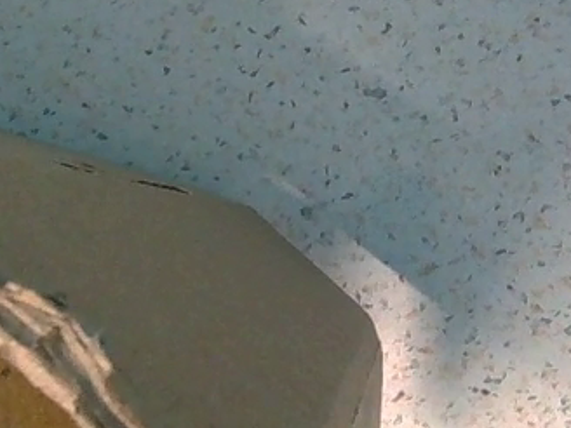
Prompt: The spot at pixel (481, 409) is how far from the camera? No need to be exact.
Response: ~216mm

Prompt: How far does the spot at pixel (167, 147) lie from the point of view of this shot? No need to be exact.
Response: ~231mm

Prompt: For this image, determine the depth of the spot at pixel (312, 129). No need to be exact.
Response: ~224mm

Prompt: I'd like the distance from the camera to the spot at pixel (373, 143). No need to be exact.
Response: ~221mm

Prompt: the depth at the spot at pixel (356, 216)? No need to be exact.
Response: ~222mm

Prompt: Could you estimate how far the spot at pixel (362, 274) is from the camera? No need to be exact.
Response: ~222mm

Prompt: Compute the norm of the vector from the spot at pixel (312, 129) to the spot at pixel (481, 409). No need to be exact.
Response: ~107mm

